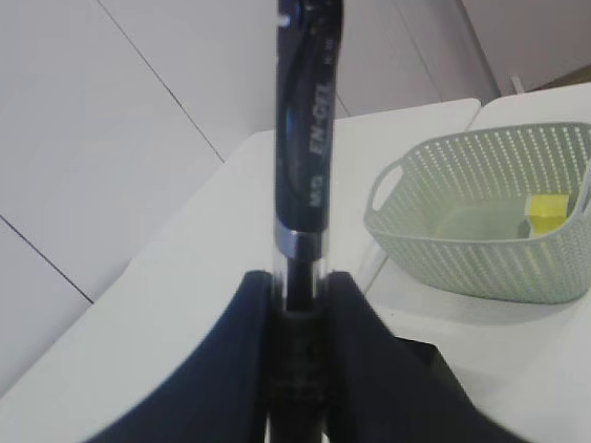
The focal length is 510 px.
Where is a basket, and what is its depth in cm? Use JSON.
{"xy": [480, 170], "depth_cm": 56.5}
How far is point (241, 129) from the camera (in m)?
1.172
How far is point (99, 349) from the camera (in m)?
0.792
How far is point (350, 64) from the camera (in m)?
1.405
